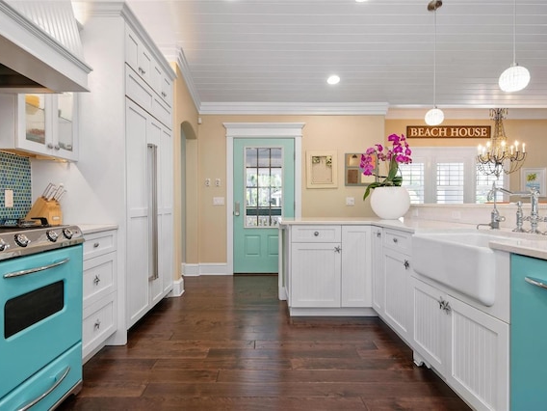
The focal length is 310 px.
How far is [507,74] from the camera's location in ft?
7.69

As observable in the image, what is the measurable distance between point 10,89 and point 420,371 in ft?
9.64

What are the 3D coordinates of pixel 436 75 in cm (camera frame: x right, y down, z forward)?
(210, -167, 408)

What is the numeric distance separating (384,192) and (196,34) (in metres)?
2.52

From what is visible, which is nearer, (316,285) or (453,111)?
(316,285)

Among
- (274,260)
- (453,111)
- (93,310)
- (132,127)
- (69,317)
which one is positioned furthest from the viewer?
(453,111)

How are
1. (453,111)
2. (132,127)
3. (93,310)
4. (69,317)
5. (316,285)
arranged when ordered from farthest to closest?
(453,111), (316,285), (132,127), (93,310), (69,317)

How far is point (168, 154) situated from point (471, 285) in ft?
9.65

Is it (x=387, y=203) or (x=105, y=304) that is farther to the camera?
(x=387, y=203)

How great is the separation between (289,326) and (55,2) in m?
2.71

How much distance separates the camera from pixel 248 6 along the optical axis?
2.93 metres

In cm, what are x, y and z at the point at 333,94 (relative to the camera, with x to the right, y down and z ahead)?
(87, -161, 454)

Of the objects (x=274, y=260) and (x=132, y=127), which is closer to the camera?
(x=132, y=127)

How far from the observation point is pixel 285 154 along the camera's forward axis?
4885 millimetres

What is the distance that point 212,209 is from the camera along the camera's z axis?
4.80 meters

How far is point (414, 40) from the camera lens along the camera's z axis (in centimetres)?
343

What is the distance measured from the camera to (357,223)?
2.89 m

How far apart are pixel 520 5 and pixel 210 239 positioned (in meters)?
4.44

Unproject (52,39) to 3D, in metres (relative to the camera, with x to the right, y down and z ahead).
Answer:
(-1.07, -0.81, 1.47)

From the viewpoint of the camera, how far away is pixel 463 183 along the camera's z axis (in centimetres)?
631

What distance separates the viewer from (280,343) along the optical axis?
2333mm

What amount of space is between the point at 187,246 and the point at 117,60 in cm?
298

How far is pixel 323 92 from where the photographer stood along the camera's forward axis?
4.49 m
